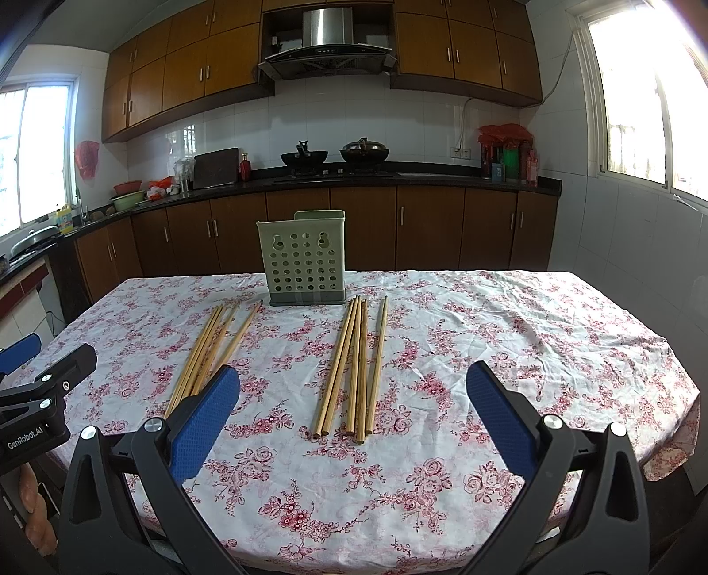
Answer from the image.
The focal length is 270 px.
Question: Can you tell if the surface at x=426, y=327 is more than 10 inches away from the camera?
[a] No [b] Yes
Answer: b

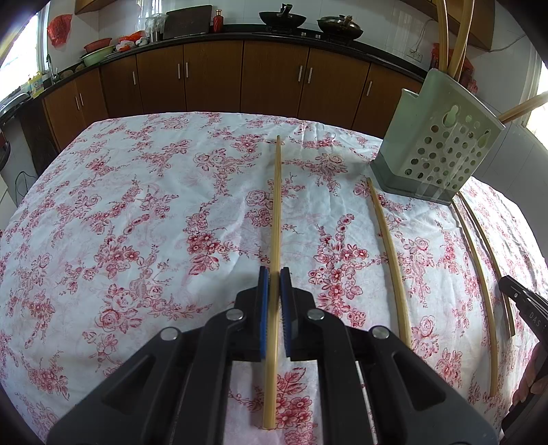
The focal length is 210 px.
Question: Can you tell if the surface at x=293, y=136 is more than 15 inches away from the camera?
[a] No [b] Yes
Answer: a

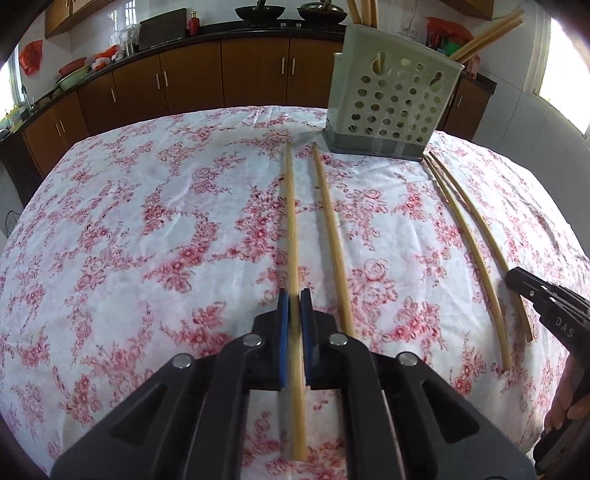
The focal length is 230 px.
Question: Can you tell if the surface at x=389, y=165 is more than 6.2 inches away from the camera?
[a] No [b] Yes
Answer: b

